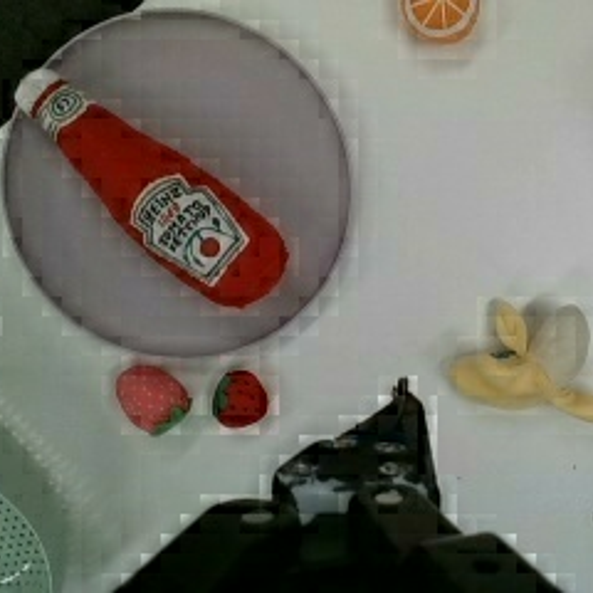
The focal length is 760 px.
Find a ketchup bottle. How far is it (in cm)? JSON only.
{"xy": [198, 228], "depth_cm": 49.5}
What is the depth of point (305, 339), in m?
0.560
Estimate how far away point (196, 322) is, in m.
0.557
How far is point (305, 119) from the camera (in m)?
0.562
